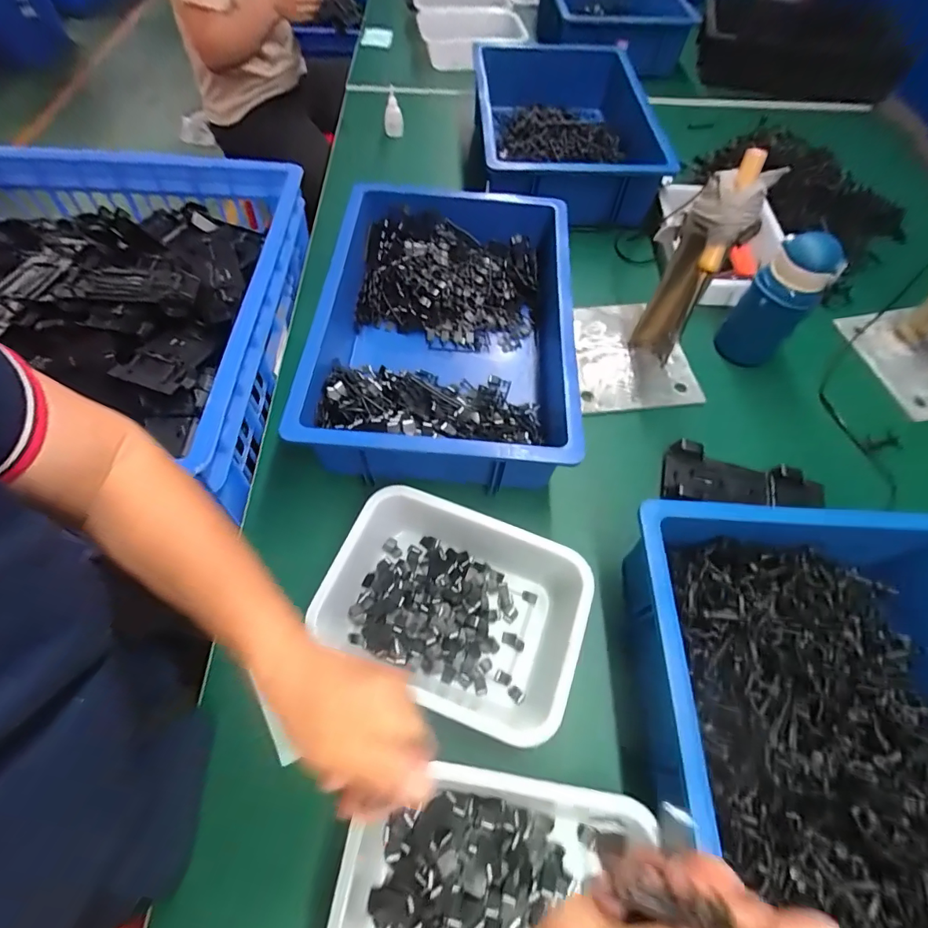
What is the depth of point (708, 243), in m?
0.529
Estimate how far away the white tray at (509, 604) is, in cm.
47.4
